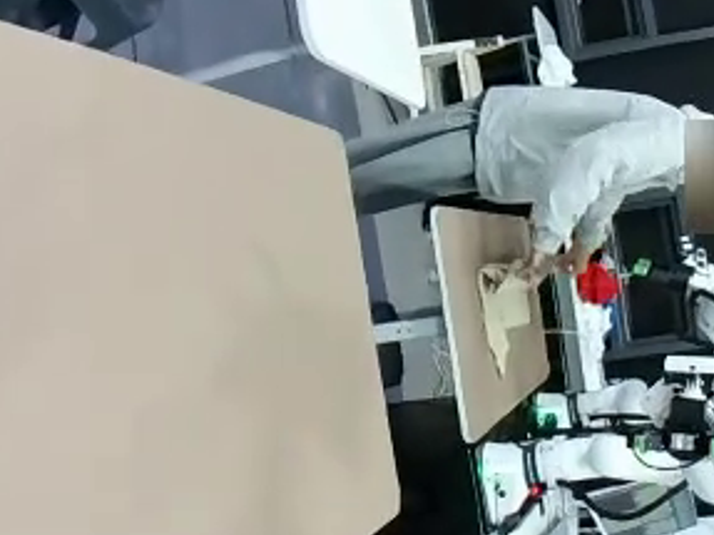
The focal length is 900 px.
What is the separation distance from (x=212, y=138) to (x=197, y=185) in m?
0.076

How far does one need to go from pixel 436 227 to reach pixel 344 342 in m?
0.950

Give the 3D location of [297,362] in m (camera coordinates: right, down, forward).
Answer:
(-0.075, 0.116, 1.114)

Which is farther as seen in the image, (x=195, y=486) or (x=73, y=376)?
(x=195, y=486)

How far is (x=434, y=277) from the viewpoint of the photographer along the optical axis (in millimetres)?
3978

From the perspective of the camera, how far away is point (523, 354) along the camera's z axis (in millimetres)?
2817

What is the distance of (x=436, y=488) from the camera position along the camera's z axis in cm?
234.2

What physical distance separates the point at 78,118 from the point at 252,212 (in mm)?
321

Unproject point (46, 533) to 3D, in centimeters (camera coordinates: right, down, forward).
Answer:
(-24.6, 20.1, 65.5)

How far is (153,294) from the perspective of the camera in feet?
2.799

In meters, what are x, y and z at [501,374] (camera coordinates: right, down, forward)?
(0.413, 0.305, 2.553)

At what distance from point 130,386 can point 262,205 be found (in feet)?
1.183

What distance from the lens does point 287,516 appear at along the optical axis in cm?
102.0

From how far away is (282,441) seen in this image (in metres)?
1.043

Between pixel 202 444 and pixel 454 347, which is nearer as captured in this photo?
pixel 202 444

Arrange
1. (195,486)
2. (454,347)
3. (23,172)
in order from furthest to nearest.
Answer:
(454,347) > (195,486) > (23,172)

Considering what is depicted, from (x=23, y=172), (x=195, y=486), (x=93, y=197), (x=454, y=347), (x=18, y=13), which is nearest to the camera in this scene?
(x=23, y=172)

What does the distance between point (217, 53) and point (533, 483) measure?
167.1cm

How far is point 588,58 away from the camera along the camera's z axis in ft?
16.328

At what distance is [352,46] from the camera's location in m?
1.500

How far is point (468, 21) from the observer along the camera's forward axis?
5.268 m

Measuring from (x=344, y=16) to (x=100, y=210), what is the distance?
2.614ft
